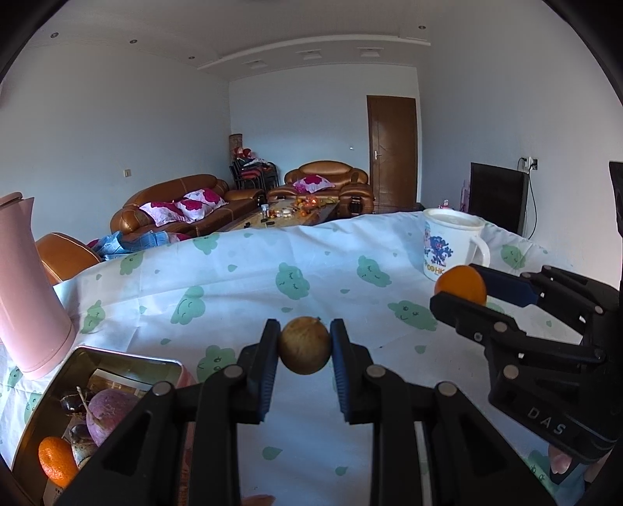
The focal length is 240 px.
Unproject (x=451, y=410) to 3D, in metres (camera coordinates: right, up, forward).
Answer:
(0.045, -0.044, 0.053)

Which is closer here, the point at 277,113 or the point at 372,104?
the point at 372,104

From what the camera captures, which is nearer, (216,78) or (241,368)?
(241,368)

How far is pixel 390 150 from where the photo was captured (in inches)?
142.79

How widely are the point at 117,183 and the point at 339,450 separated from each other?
9.660 ft

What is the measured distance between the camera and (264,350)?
0.092m

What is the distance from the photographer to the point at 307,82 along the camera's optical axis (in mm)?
3322

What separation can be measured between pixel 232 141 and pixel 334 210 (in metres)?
3.065

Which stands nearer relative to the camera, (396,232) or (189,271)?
(189,271)

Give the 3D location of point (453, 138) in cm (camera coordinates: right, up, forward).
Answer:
(181.1, 155.1, 216.9)

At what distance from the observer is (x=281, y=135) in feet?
12.600

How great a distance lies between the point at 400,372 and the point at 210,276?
0.880ft

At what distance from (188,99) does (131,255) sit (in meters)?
3.795

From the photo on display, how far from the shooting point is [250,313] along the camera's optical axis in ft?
0.891

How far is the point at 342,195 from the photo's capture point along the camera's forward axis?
10.216ft

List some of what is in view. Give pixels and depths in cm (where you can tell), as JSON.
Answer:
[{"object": "purple-red round fruit", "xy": [110, 415]}, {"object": "metal tin", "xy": [129, 358], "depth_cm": 15.0}, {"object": "small brown round fruit", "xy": [305, 345], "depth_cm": 9.9}]

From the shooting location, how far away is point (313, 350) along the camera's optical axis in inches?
3.90

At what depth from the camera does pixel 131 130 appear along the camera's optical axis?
190.5 centimetres
